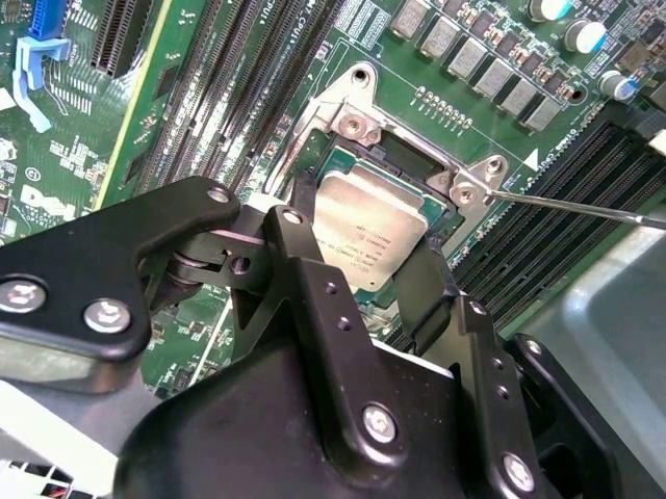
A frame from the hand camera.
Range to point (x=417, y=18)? It's roughly 11.4 centimeters from the lens.
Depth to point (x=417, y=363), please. 9.1 centimeters or so.
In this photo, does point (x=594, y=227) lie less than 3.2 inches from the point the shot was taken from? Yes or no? No
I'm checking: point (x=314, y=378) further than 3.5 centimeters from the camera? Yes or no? Yes
